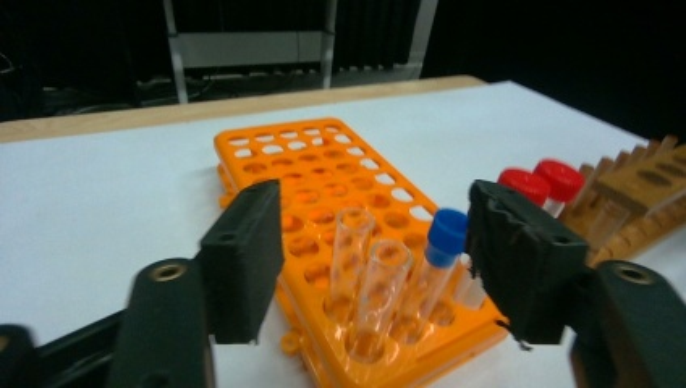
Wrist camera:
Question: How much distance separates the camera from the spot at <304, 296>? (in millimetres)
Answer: approx. 176 mm

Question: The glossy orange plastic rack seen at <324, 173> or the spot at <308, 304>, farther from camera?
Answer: the glossy orange plastic rack seen at <324, 173>

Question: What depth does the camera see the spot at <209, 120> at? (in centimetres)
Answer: approx. 42 cm

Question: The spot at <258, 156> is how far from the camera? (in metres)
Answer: approx. 0.28 m

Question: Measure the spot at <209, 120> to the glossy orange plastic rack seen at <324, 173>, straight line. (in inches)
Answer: approx. 8 in

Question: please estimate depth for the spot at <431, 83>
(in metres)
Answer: approx. 0.68 m

